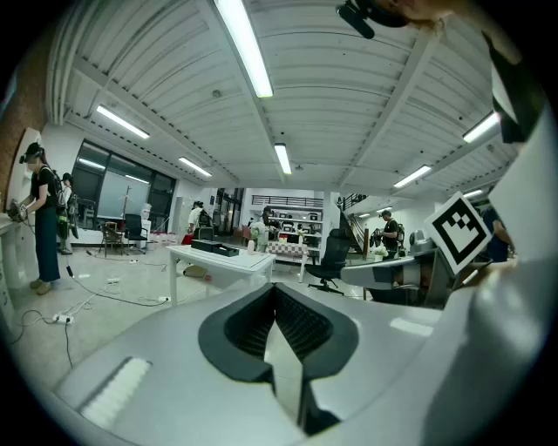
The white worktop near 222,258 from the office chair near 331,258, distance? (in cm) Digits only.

194.6

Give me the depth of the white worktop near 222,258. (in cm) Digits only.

88.3

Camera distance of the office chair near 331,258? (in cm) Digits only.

220.4

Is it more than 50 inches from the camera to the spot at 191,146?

Yes

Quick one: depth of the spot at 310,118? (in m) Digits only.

1.858

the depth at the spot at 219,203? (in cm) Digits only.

502.9

